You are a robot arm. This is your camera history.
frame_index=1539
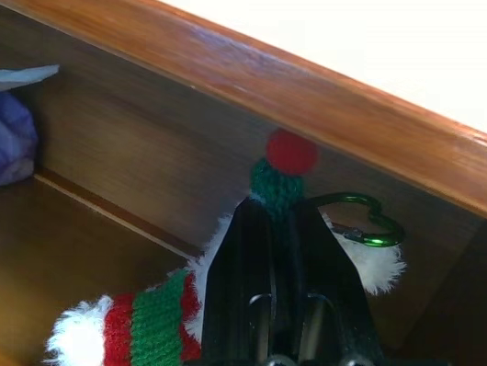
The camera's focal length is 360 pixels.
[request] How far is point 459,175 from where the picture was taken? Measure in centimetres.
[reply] 6.8
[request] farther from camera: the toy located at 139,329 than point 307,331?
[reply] yes
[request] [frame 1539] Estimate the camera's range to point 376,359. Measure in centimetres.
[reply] 6.2
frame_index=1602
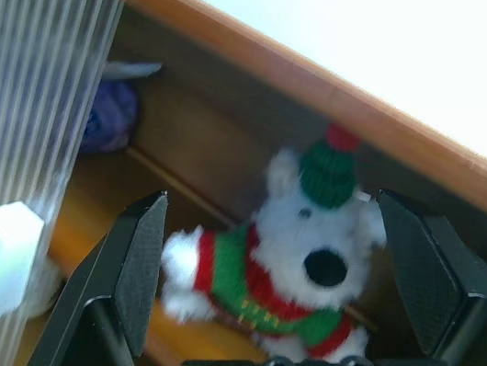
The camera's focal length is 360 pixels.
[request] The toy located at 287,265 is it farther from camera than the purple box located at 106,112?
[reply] no
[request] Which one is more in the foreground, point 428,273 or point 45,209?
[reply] point 428,273
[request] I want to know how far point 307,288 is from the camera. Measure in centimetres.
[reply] 18.5
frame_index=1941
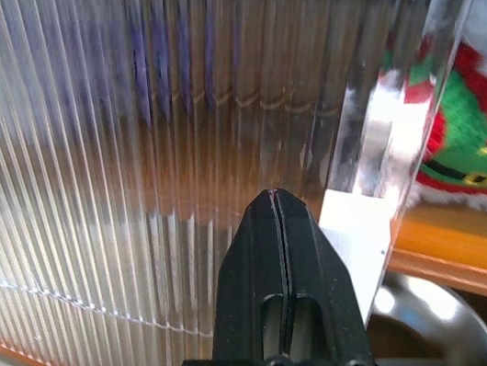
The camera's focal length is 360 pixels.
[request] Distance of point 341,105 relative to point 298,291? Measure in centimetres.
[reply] 6.5
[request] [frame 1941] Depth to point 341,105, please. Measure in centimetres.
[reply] 11.3
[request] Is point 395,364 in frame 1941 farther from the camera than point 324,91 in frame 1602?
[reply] no
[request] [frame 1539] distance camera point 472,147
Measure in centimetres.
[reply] 6.6
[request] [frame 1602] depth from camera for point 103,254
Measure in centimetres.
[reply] 7.8
